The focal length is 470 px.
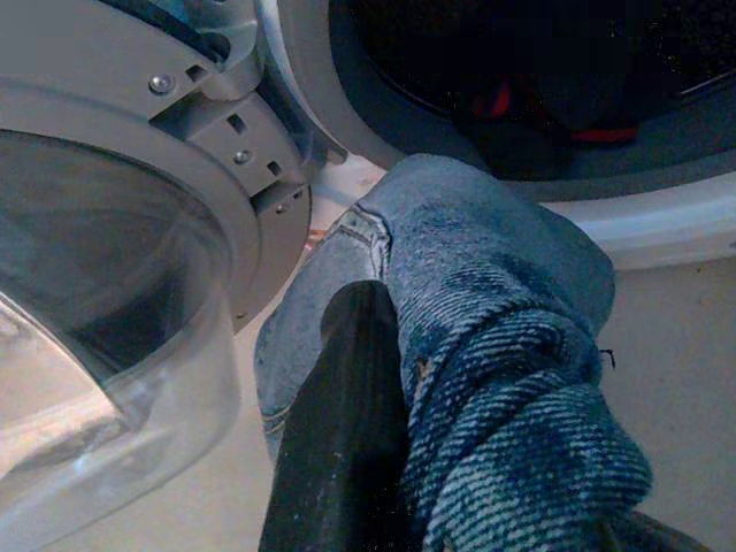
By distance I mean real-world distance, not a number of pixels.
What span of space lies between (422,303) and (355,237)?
2.31 inches

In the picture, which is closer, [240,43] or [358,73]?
[240,43]

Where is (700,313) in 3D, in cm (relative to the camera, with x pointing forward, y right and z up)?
(58.2, 41.3, -4.9)

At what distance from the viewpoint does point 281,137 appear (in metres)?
0.272

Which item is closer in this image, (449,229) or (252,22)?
(449,229)

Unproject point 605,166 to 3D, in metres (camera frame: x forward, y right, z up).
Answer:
(0.379, 0.191, 0.088)

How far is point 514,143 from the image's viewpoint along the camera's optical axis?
389mm

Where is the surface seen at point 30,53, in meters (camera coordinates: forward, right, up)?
(0.173, -0.126, 0.082)

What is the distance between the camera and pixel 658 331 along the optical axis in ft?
1.974

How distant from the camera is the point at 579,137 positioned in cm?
38.0

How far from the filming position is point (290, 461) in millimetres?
59

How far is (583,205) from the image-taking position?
40.8cm

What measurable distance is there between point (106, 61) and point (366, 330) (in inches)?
7.39

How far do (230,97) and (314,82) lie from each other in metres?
0.048

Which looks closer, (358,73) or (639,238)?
(358,73)

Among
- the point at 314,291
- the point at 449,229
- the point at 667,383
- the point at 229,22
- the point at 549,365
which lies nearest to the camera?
the point at 549,365

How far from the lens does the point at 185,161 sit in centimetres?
25.2

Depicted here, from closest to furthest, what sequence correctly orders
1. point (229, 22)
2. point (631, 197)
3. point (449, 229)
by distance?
point (449, 229) < point (229, 22) < point (631, 197)

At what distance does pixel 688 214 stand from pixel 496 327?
407mm

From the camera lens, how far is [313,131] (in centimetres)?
30.1

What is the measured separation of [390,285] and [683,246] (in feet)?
1.406

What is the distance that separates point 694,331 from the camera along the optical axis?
0.590 meters

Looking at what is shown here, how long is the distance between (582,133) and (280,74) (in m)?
0.254
